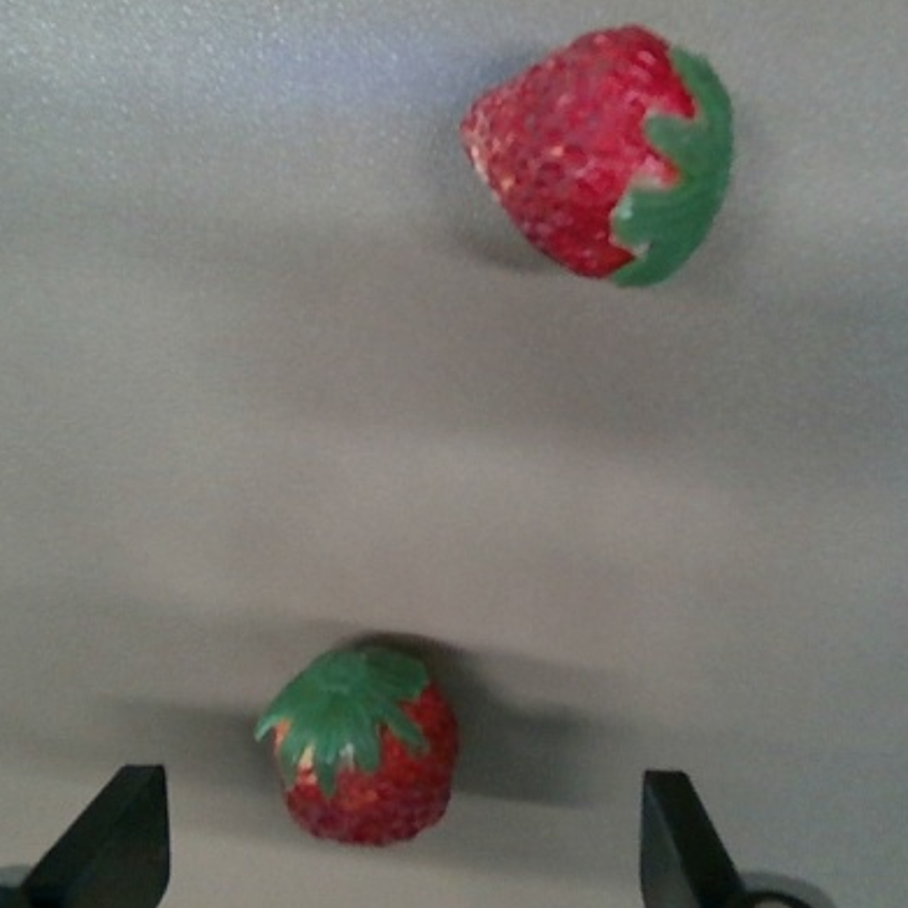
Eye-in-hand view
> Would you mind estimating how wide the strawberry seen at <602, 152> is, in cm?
Probably around 3.0 centimetres.
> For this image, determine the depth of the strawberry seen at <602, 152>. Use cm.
It's about 10.8 centimetres away.
